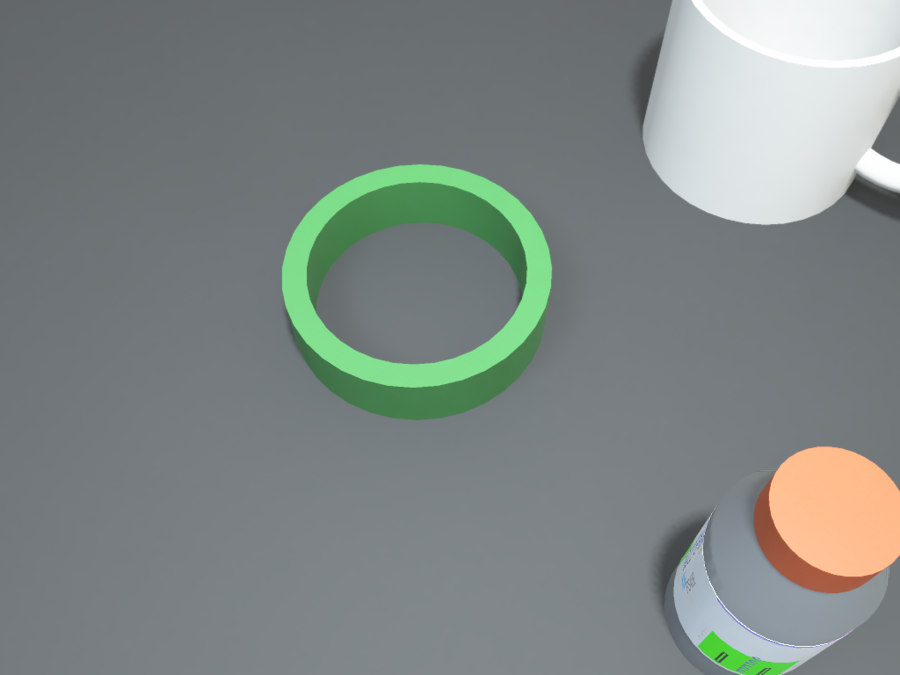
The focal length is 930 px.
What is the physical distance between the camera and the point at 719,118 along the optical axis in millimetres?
321

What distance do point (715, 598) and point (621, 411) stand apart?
9.4cm

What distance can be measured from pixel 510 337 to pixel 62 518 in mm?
157

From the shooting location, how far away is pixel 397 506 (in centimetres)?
30.1

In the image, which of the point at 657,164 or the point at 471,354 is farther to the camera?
the point at 657,164

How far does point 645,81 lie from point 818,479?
235 mm

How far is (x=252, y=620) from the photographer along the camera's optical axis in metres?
0.283

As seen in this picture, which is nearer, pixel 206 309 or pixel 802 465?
pixel 802 465

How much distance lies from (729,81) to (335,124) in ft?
0.527

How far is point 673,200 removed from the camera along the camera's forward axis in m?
0.363

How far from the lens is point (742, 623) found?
0.747 feet

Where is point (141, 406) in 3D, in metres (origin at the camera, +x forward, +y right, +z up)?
(0.320, -0.106, -0.024)

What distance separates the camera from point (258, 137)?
15.07 inches

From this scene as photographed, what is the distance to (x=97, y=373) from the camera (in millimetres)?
327

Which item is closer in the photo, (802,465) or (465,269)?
(802,465)

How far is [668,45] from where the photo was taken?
33.3 centimetres

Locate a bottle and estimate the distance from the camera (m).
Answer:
(786, 564), 0.206 m

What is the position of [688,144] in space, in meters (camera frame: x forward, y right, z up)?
(0.342, 0.088, 0.071)
